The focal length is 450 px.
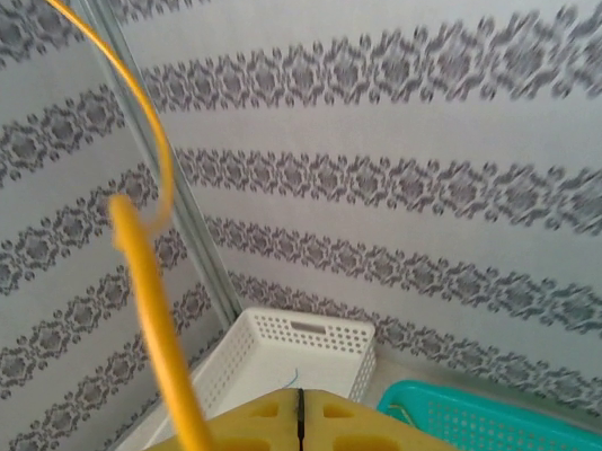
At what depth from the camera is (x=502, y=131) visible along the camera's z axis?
0.423m

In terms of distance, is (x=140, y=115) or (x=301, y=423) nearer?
(x=301, y=423)

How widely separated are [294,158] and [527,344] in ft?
1.248

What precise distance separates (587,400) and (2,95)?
2.773 feet

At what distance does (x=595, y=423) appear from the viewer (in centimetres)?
54.1

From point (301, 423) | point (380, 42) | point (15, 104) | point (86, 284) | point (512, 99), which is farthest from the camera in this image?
point (86, 284)

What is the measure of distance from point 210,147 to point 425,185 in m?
0.354

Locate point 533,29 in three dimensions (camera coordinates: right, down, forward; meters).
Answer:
(0.189, -0.159, 0.364)

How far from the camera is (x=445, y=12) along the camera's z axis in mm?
397

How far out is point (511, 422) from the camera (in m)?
0.490

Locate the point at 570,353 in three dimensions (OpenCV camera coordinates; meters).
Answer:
(0.316, 0.150, 0.509)

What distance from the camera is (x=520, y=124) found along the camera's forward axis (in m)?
0.409

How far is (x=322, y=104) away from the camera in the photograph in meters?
0.530

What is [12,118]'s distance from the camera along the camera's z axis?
60.3 cm

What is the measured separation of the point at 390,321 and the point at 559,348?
235 mm

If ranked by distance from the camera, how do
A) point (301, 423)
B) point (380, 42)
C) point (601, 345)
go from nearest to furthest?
point (301, 423) → point (380, 42) → point (601, 345)

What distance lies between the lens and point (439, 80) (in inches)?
17.05

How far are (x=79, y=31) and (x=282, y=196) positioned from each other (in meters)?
0.382

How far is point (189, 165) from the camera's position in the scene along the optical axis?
30.06 inches

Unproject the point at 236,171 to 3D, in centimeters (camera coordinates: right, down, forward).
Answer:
(-10.2, -8.4, 70.2)

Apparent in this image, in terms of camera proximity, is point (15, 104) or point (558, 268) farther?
point (15, 104)

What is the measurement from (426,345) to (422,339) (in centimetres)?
1.1
